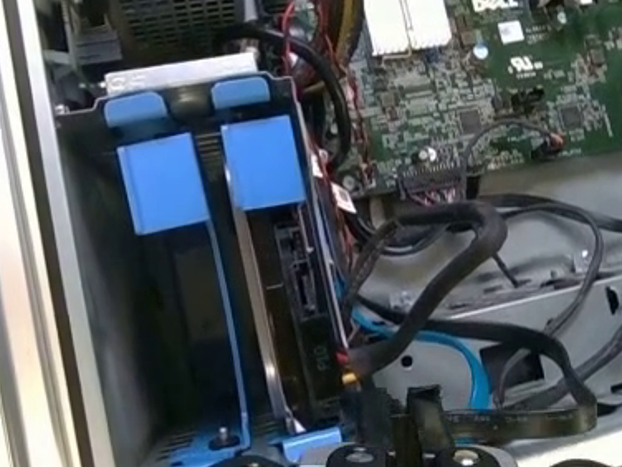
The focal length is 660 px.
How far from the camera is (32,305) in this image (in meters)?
0.34

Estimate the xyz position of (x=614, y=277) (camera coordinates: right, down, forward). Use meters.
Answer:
(0.124, 0.018, 0.262)

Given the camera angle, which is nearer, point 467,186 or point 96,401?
point 96,401

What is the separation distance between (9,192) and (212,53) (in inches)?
5.04

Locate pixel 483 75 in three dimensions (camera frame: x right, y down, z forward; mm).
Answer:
(93, -85, 347)

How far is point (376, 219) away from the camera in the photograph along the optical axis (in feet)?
1.11

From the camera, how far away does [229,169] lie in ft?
0.63

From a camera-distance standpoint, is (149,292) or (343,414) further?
(149,292)

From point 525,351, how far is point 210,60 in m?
0.15

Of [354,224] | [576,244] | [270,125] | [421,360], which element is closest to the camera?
[270,125]

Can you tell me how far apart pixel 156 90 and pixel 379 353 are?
100mm

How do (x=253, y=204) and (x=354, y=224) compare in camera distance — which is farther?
(x=354, y=224)

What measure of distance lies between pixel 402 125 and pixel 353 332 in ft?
0.54

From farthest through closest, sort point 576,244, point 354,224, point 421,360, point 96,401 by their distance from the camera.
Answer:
point 576,244 > point 354,224 > point 421,360 > point 96,401

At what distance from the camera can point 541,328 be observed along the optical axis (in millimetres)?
253

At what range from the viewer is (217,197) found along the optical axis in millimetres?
201

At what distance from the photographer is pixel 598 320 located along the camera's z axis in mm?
256

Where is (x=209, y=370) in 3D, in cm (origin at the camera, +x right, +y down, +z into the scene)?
(-4.9, 6.7, 32.4)

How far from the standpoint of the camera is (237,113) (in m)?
0.20

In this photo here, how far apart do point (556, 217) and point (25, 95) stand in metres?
0.28

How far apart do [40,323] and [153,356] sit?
0.282ft

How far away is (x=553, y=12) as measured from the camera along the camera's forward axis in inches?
14.01

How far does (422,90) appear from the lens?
34.1 cm
